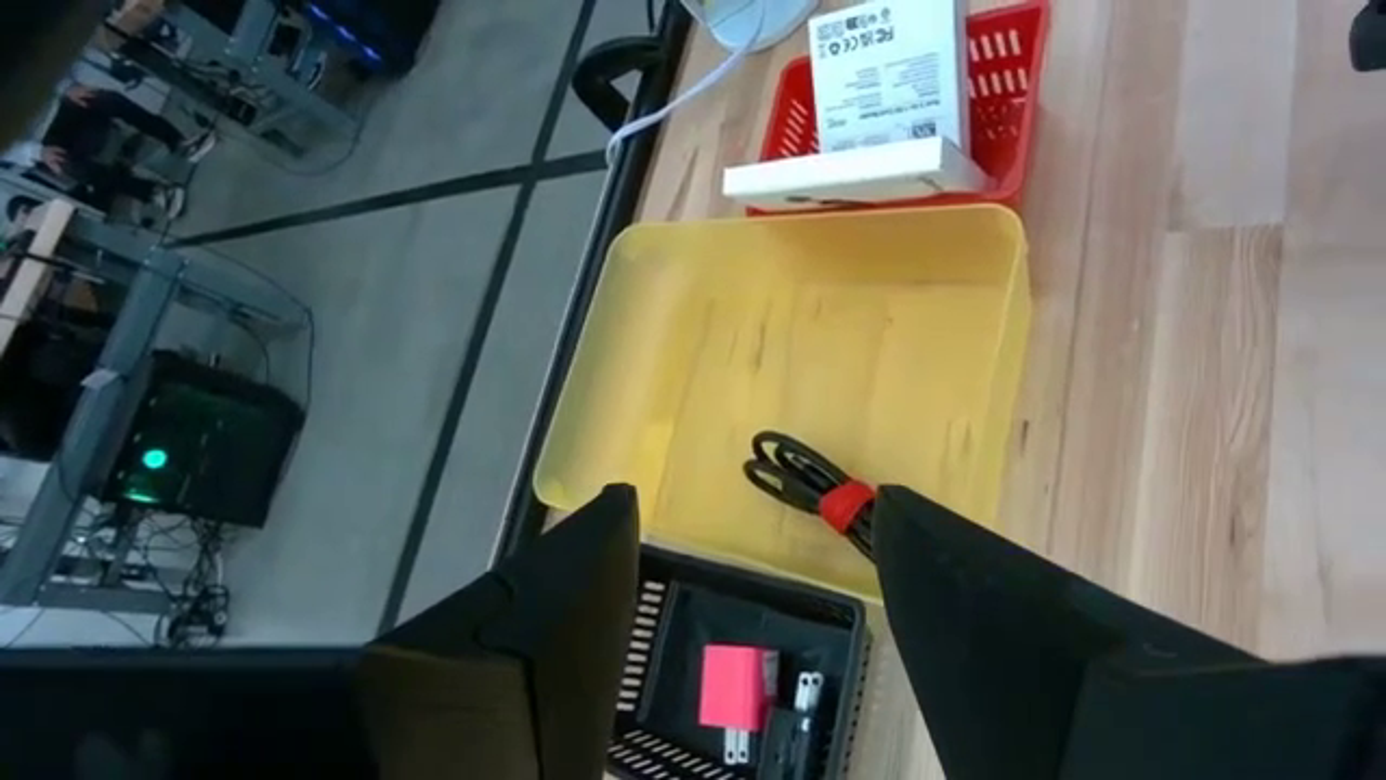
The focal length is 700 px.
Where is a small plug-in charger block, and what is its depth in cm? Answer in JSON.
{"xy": [739, 668], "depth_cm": 35.2}
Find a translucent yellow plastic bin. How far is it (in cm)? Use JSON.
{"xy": [826, 326], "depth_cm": 42.5}
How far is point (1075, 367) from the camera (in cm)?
33.7
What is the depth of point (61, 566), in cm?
254.2
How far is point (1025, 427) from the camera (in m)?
0.34
